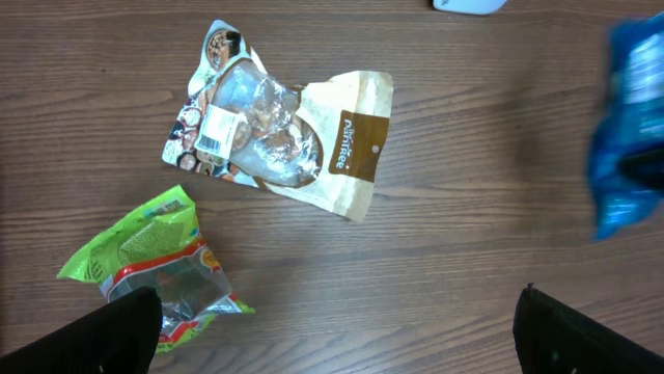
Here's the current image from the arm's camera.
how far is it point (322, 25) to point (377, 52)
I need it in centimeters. 7.2
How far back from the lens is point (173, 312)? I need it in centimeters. 28.8
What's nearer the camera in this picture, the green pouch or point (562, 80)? green pouch
